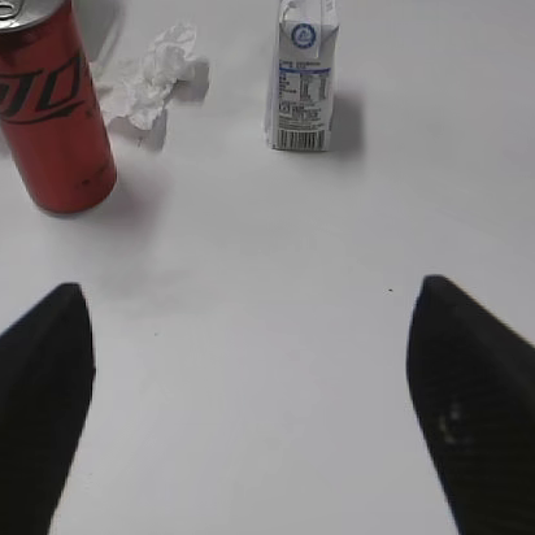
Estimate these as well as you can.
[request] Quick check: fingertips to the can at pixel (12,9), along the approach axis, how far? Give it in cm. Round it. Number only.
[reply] 21
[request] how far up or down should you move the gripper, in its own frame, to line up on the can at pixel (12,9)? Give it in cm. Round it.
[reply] 3 up
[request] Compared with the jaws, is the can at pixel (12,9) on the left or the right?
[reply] left
